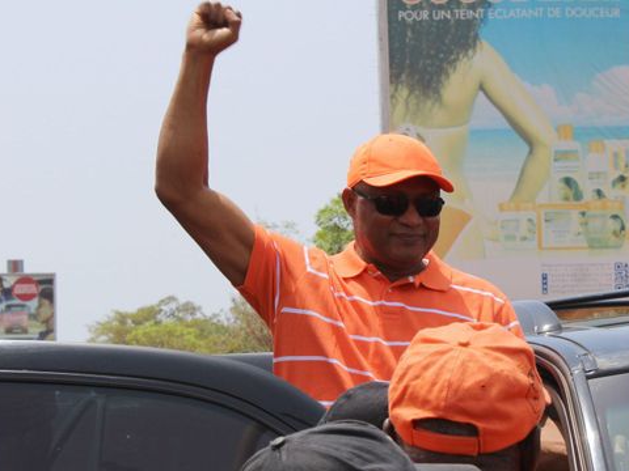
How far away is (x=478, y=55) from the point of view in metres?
14.8

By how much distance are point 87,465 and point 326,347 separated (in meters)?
0.71

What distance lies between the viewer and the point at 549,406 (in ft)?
10.8

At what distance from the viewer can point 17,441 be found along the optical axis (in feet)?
10.6

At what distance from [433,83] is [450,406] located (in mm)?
12146

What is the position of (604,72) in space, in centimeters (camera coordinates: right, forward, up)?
(302, 1485, 170)

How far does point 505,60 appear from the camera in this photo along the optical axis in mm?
14857

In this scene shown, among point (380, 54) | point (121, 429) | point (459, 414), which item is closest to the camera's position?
point (459, 414)

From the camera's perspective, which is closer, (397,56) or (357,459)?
(357,459)

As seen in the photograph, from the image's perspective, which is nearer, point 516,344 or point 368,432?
point 368,432

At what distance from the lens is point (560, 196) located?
14763 mm

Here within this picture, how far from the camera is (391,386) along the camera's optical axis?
2.51 meters

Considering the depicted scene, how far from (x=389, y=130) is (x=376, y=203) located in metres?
10.3

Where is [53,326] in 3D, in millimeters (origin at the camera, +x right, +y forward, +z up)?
(-4183, 22694, -1457)

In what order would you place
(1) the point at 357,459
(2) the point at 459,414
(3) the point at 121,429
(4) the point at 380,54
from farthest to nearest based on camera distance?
(4) the point at 380,54, (3) the point at 121,429, (2) the point at 459,414, (1) the point at 357,459

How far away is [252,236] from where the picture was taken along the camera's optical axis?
3.74 metres

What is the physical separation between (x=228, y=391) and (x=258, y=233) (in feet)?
2.04

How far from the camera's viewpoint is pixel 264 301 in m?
3.77

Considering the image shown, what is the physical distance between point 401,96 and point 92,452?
11.2 metres

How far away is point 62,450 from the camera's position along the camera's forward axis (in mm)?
3235

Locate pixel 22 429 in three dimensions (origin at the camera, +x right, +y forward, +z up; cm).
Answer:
(-66, 323, -44)

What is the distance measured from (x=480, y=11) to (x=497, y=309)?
11.4 m

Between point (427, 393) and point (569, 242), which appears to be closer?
point (427, 393)
